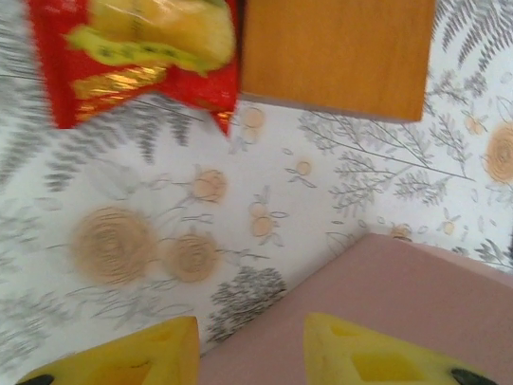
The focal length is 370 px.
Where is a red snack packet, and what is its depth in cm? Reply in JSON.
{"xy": [110, 45], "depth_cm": 14.3}
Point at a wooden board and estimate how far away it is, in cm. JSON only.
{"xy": [338, 40], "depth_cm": 19.7}
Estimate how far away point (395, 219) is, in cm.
25.0
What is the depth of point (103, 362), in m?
0.071
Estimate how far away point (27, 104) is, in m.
0.162
